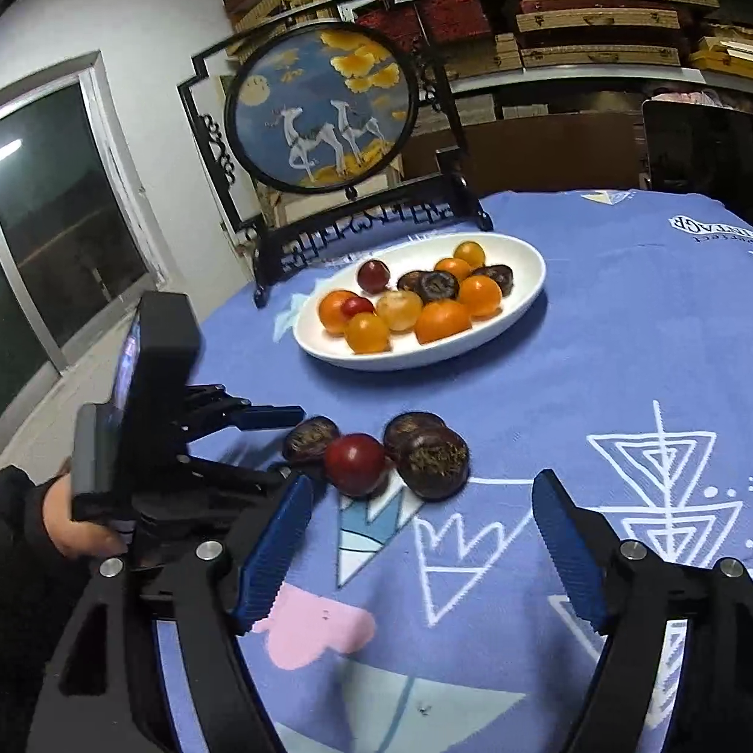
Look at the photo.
**Question:** From this vantage point, how far off is the dark brown wrinkled fruit at [432, 465]?
**Answer:** roughly 19.4 centimeters

**Question:** To grasp the dark brown wrinkled fruit at [432, 465], what opening width is needed?
**Answer:** roughly 3.9 centimeters

**Question:** the white oval plate vs the dark brown chestnut at [305, 443], which is further away
**Answer:** the white oval plate

**Question:** How wide is the red fruit at [355, 463], for grasping purposes?
**Answer:** roughly 3.7 centimeters

